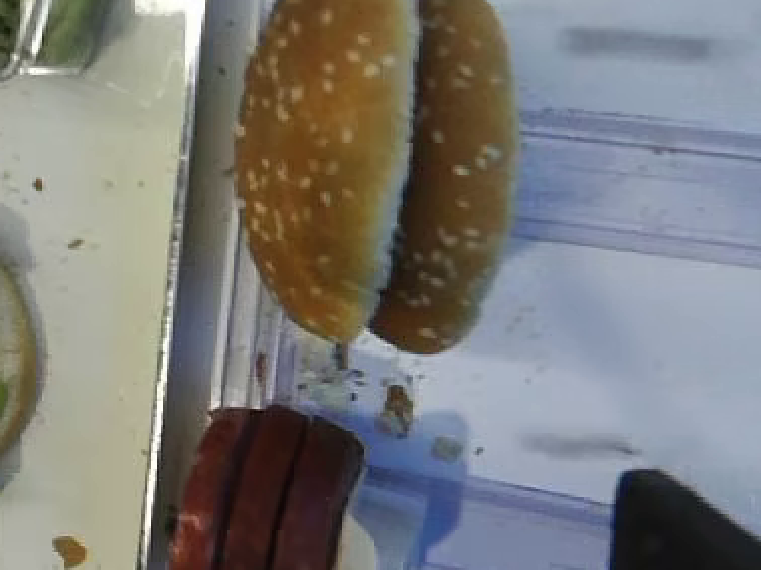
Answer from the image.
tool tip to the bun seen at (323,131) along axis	9.0 centimeters.
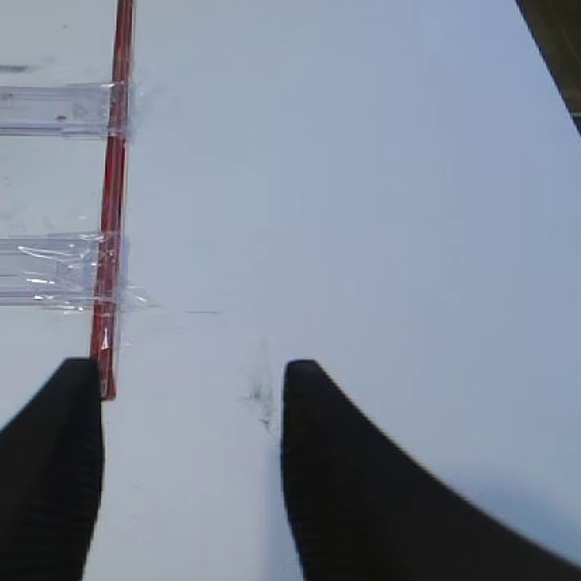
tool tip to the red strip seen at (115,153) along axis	27.0 centimeters.
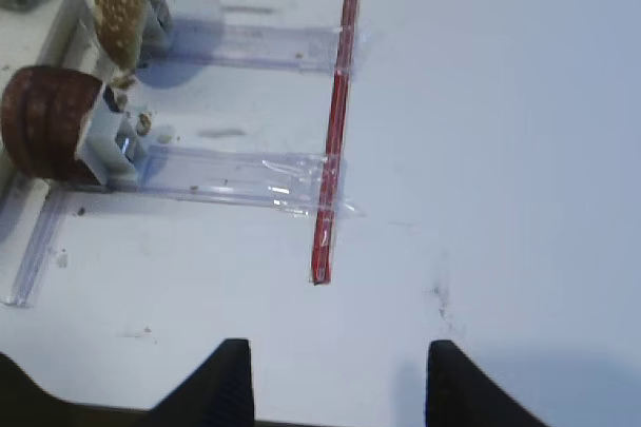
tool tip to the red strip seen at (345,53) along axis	29.6 centimeters.
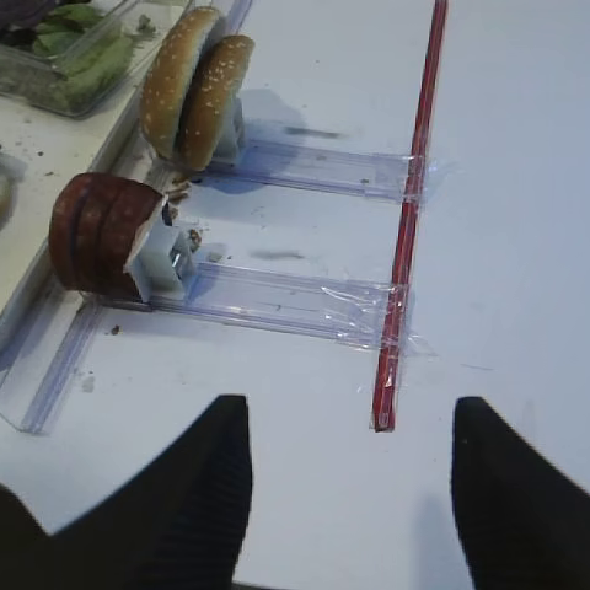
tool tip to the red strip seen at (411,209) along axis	27.4 centimeters.
